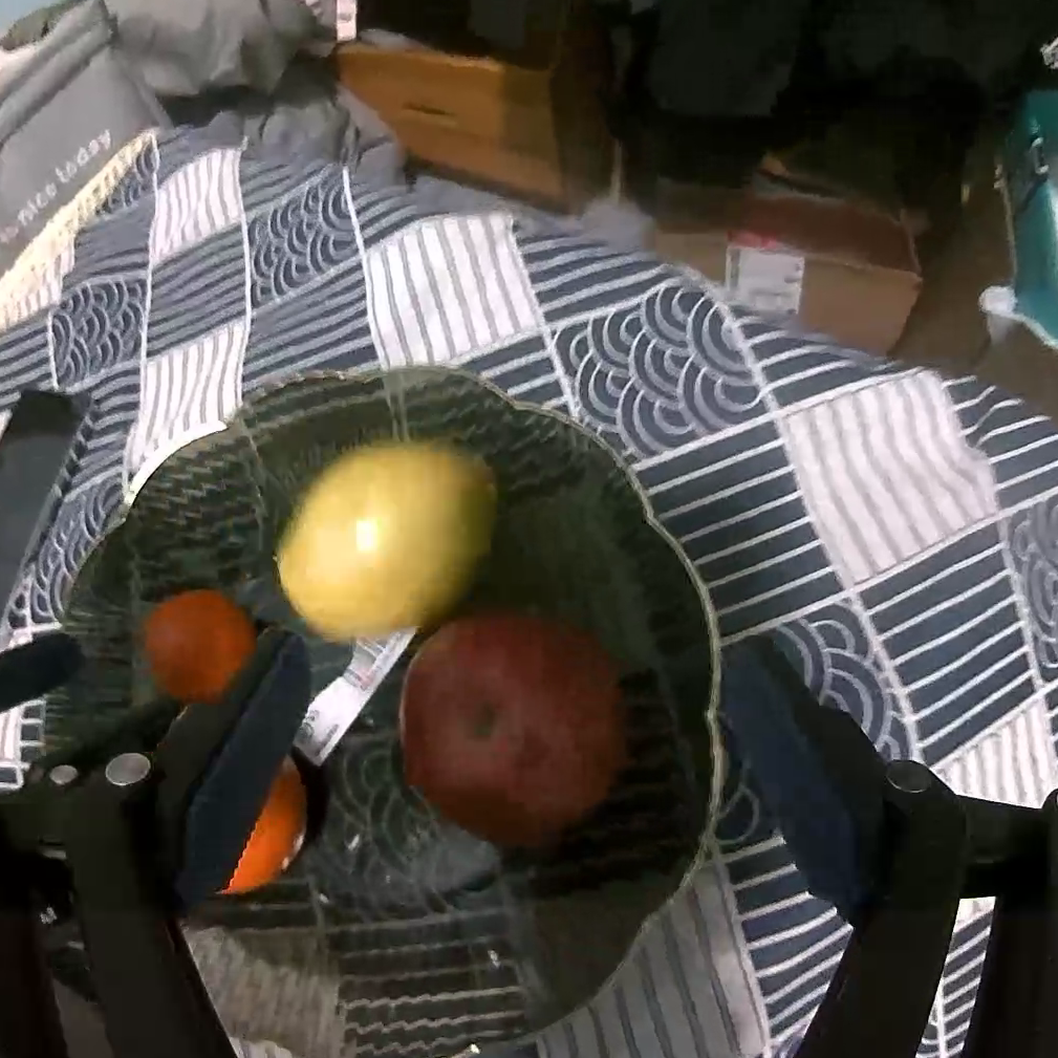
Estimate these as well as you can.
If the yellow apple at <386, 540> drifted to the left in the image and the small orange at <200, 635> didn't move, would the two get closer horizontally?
yes

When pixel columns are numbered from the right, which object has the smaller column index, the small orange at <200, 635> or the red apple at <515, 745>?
the red apple

